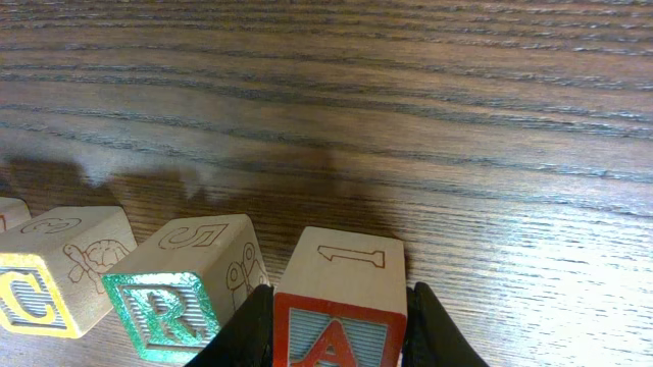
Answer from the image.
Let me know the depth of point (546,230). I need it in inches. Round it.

roughly 3in

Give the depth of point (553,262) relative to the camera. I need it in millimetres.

roughly 91mm

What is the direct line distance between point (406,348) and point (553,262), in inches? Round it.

roughly 2in

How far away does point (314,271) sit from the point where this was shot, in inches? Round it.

roughly 3in

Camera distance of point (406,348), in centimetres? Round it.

roughly 8cm

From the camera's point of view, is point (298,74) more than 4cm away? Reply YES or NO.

YES

